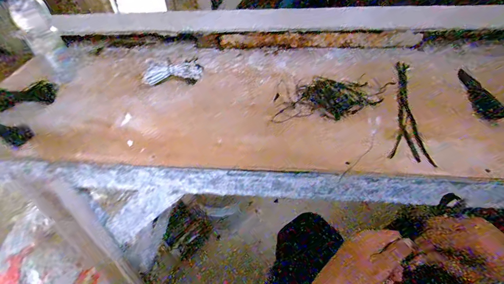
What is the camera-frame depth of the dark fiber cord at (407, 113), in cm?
63.3
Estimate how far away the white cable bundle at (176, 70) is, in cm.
71.0
